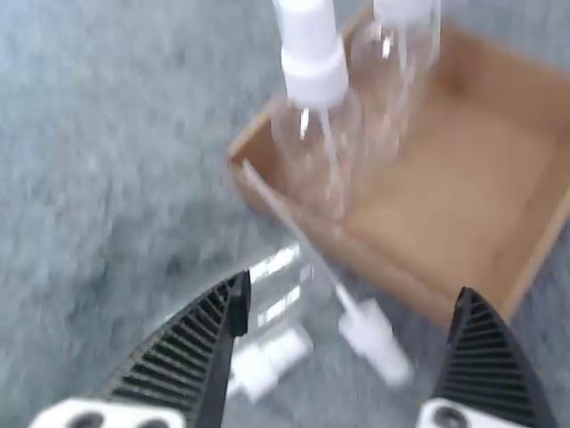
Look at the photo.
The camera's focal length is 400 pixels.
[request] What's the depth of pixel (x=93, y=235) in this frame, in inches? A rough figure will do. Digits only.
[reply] 10
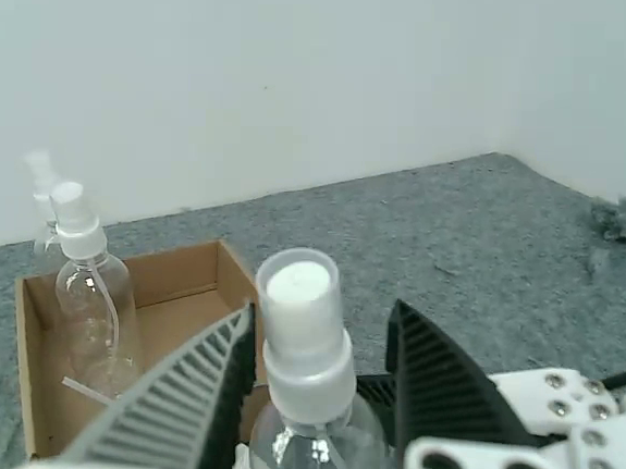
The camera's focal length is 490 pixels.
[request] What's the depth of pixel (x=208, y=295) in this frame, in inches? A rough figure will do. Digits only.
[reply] 17
